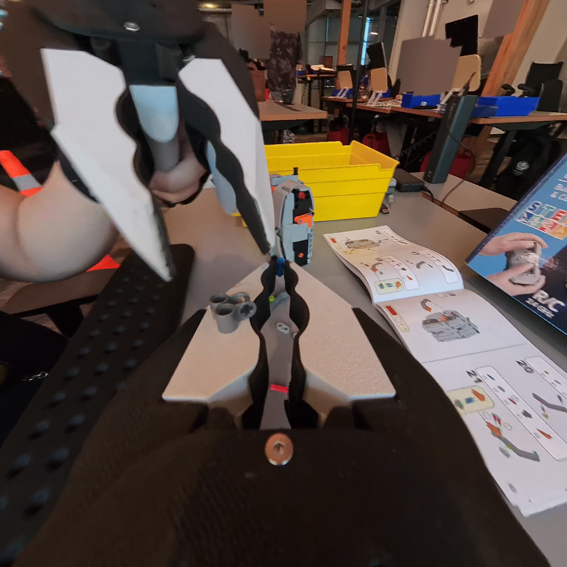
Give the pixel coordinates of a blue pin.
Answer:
(278, 267)

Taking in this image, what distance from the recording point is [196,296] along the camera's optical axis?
1.008ft

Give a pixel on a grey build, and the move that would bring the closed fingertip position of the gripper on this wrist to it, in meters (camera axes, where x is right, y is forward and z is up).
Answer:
(296, 221), offset (0.017, 0.143, 0.065)

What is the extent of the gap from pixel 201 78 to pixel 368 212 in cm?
41.1

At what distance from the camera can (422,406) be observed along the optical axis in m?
0.062

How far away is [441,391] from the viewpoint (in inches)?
2.58

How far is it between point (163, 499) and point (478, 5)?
7.630m

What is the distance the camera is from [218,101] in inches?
4.25

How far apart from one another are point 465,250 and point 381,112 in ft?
10.921

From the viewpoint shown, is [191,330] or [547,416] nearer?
[191,330]

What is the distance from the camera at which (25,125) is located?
1.675 m

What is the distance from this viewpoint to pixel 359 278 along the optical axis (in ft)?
1.073

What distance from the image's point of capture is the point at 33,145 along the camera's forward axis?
1745 millimetres

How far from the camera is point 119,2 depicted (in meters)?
0.108

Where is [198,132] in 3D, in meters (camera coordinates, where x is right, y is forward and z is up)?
(-0.044, 0.123, 0.078)

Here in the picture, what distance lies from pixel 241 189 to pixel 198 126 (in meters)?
0.048

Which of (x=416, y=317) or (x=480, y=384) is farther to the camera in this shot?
(x=416, y=317)

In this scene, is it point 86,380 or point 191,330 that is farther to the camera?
point 86,380

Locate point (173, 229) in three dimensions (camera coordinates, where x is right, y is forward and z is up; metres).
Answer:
(-0.208, 0.452, 0.102)
